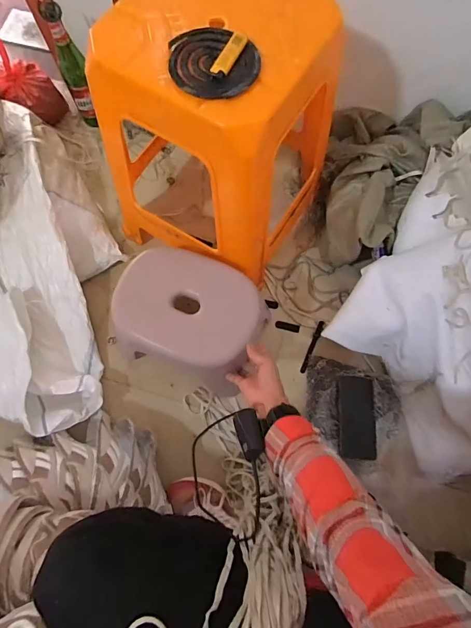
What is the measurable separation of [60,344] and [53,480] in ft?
0.968

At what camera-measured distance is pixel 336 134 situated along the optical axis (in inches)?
36.65

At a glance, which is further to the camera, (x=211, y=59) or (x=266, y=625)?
(x=211, y=59)

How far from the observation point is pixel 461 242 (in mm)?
743

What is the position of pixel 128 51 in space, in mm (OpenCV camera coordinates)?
(-143, -353, 509)

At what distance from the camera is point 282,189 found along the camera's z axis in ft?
3.271

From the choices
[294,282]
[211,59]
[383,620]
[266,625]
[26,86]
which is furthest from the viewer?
[26,86]

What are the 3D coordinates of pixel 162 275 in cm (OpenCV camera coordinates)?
(-13.9, -7.3, 71.6)

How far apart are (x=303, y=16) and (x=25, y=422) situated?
826 mm

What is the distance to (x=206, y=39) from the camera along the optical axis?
0.502 meters

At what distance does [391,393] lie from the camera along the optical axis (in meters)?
0.810

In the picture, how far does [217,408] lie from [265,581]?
1.327 feet

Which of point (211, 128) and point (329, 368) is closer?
point (211, 128)

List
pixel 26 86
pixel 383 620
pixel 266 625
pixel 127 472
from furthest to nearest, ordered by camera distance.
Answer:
pixel 26 86
pixel 127 472
pixel 266 625
pixel 383 620

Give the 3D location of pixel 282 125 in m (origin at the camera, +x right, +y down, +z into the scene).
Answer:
(0.066, -0.263, 0.529)

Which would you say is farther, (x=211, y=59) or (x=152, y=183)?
(x=152, y=183)

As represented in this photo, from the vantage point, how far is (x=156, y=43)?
51.7cm

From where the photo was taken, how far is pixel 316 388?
2.665ft

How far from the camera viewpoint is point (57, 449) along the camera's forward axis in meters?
0.709

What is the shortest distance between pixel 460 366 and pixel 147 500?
61.4 cm

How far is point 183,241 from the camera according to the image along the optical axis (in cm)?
79.1

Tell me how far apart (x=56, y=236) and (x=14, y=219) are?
0.365 ft

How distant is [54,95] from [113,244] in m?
0.498
